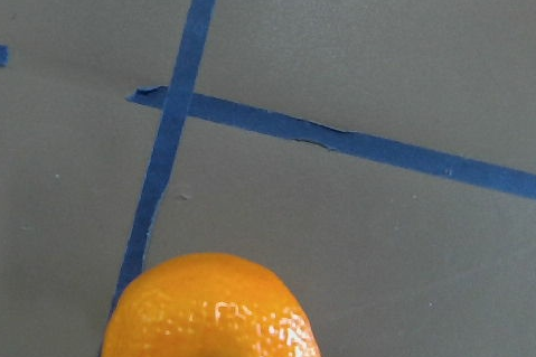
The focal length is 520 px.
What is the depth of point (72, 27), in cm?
21.4
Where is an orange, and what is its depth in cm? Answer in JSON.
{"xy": [210, 344], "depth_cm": 14.8}
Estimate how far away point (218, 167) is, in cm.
21.0
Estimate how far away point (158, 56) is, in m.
0.213
